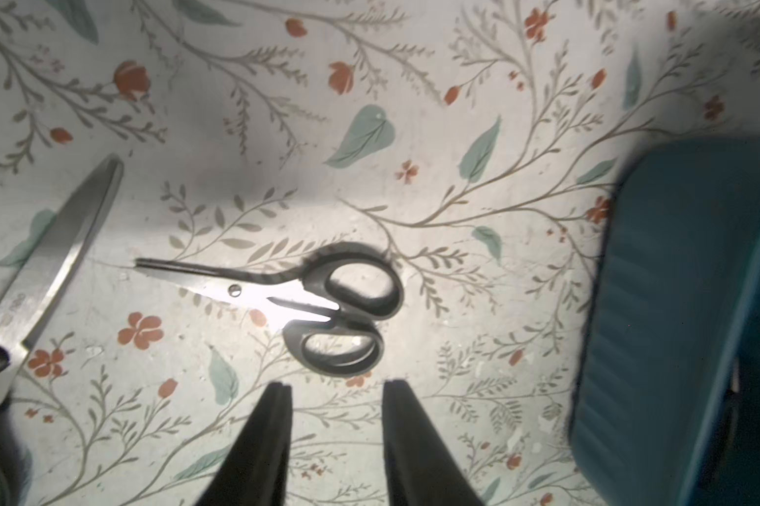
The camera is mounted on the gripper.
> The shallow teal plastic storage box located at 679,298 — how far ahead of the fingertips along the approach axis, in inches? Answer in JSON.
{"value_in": 2.2}
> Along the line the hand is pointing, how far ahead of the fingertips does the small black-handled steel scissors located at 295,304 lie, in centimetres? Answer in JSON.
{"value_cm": 5.4}
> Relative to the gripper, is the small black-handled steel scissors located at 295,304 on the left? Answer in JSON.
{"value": true}
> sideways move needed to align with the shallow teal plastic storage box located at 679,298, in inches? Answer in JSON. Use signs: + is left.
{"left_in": -6.3}
